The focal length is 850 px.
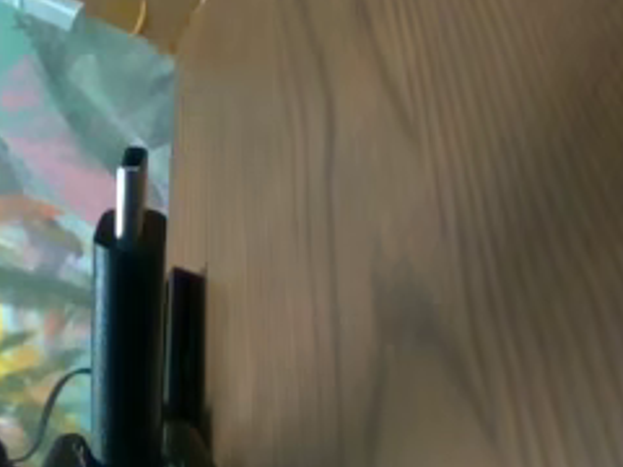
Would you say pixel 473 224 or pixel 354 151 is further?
pixel 354 151

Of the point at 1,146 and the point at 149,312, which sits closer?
the point at 149,312

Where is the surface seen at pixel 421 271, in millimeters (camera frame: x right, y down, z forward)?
(42, 15, 361)

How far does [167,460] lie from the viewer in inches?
3.41

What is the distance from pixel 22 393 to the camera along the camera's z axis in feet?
4.213

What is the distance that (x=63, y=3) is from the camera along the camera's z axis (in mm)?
805

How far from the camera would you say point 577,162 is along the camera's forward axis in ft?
1.013

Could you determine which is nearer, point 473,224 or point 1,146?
point 473,224

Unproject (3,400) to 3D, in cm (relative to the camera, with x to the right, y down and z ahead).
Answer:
(-48.6, 27.2, 129.5)

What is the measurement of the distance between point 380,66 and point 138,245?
38.0 centimetres

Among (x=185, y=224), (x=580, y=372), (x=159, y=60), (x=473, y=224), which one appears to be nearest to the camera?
(x=580, y=372)

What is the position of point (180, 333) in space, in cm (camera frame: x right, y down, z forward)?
(-8.2, 6.3, 52.9)

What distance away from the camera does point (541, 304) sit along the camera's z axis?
30.0cm

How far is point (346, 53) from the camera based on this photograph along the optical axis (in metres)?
0.491

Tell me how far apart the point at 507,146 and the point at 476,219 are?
0.097 ft

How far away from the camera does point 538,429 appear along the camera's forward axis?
0.926 feet

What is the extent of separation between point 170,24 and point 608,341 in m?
0.653

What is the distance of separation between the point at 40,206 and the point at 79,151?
0.346ft

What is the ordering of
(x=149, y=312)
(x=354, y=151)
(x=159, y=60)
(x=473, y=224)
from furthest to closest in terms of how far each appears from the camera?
(x=159, y=60) > (x=354, y=151) > (x=473, y=224) > (x=149, y=312)

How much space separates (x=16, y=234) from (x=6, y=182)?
0.293 ft

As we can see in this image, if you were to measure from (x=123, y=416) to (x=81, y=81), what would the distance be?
2.768 ft

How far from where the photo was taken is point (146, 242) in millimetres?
86

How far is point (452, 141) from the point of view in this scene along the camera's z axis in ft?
1.229
